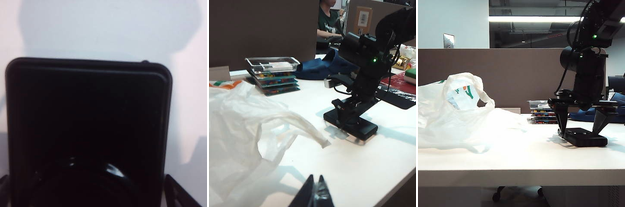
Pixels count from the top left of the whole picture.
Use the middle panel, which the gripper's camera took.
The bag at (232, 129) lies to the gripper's left.
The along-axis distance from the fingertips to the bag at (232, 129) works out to 14.1 cm.
